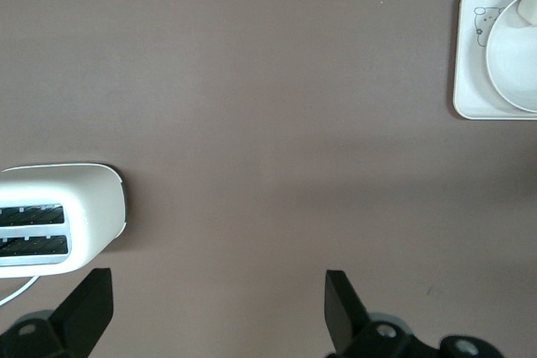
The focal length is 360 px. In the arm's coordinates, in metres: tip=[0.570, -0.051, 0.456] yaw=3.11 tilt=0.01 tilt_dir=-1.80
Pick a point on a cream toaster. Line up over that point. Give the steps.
Cream toaster: at (33, 221)
Where the gripper would land: (234, 170)
Error right in the image: about -0.278 m
Error up in the image: about -0.047 m
Image right, in the arm's axes = (cos(yaw), sin(yaw)) = (cos(3.11), sin(3.11)) = (-1.000, 0.032)
Image up, in the arm's axes = (-sin(yaw), cos(yaw)) = (-0.032, -1.000)
Move = error right * image right + error up * image up = -0.278 * (-1.000, 0.032) + (-0.047) * (-0.032, -1.000) = (0.280, 0.038) m
New position = tip + move = (0.570, -0.051) + (0.280, 0.038) = (0.850, -0.013) m
Length of the move = sqrt(0.280^2 + 0.038^2) = 0.283 m
Lined up to begin with (within 0.02 m)? 0.283 >= 0.02, so no
